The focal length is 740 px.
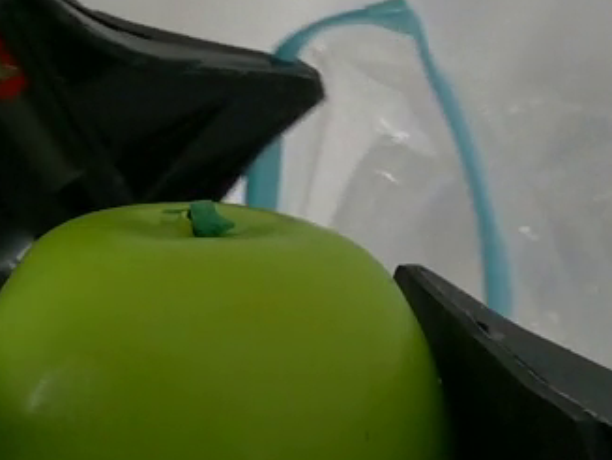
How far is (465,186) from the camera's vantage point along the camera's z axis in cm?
31.5

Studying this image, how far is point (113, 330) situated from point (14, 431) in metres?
0.017

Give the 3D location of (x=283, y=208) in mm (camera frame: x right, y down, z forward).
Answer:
(-12, -11, 357)

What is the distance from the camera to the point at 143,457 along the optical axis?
0.082 meters

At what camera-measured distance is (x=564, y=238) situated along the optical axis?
0.975 feet

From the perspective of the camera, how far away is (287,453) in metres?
0.085

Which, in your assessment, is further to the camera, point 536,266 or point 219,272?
point 536,266

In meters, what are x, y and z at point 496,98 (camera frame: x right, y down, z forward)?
(0.078, -0.055, 0.309)

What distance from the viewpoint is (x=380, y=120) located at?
0.333m

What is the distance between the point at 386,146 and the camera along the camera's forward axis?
1.087ft

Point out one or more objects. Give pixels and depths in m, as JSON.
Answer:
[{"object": "green apple", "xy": [203, 363], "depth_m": 0.087}]

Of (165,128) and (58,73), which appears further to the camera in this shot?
(165,128)

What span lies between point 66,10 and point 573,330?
0.225 metres

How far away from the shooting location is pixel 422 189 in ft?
1.063

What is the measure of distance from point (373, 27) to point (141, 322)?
270 mm

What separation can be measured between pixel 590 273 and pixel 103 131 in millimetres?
197

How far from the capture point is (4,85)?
0.479ft

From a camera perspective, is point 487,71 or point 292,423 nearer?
point 292,423
